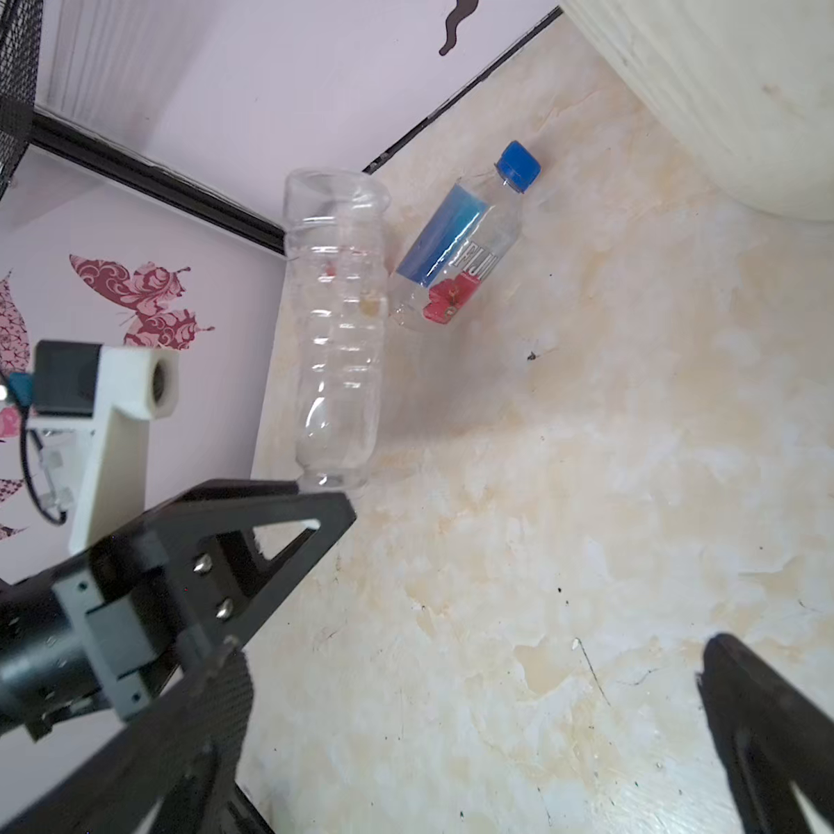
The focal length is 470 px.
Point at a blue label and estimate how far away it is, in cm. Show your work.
Position in the image: (463, 206)
Endpoints: (411, 280), (472, 195)
Size in the image = sqrt((472 - 411)^2 + (280 - 195)^2) = 105 px
Real size ≈ 8.3 cm
Distance = focal length * real size / size in the image = 470 * 8.3 / 105 = 37.2 cm
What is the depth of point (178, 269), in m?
0.728
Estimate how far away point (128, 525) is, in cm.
19.9
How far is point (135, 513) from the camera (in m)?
0.226
